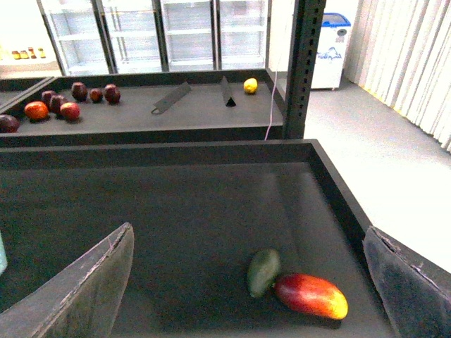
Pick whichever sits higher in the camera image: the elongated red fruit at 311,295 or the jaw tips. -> The jaw tips are higher in the camera image.
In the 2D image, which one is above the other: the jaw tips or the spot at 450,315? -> In the 2D image, the jaw tips are above the spot at 450,315.
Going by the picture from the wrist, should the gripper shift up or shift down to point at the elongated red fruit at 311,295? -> I'd say down.
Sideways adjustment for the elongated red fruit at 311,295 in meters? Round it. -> About 0.13 meters right, I think.
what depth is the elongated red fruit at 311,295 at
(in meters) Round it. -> Looks like 0.46 meters.
